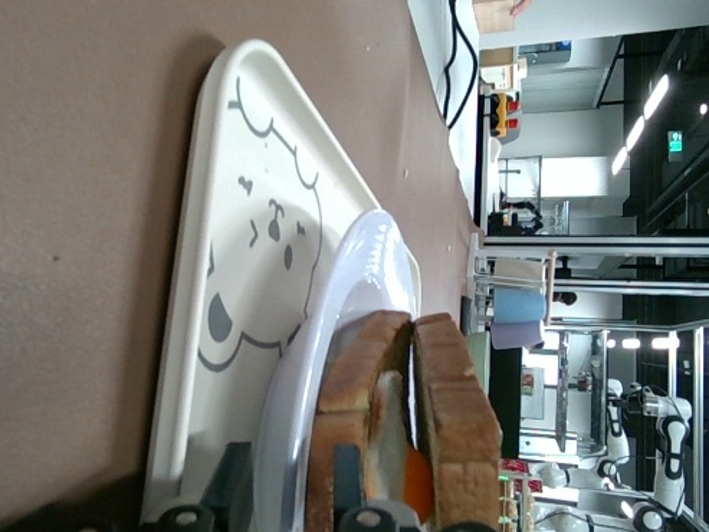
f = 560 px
The camera is separated from the surface at 514,304 by 122.5 centimetres.
Between the surface at 447,118 and the top slice at pixel 456,394, the one that lies farther from the camera is the surface at 447,118.
Going straight from the surface at 191,486 to the top slice at pixel 456,394 covers 9.8 centimetres.
Taking the surface at 118,212 as the reference, the surface at 321,434 is farther away by 4.1 centimetres.
